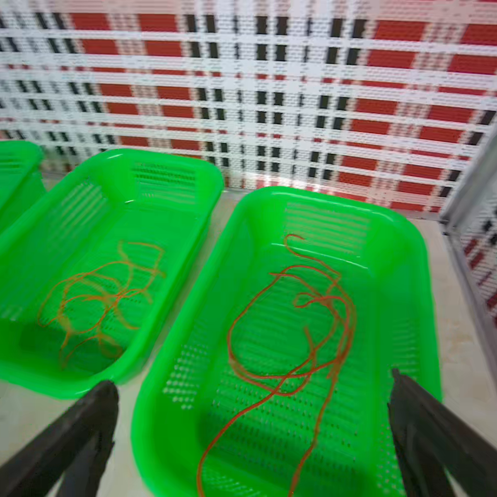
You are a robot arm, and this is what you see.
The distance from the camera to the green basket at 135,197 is 0.569 metres.
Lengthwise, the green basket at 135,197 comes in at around 0.386 metres.
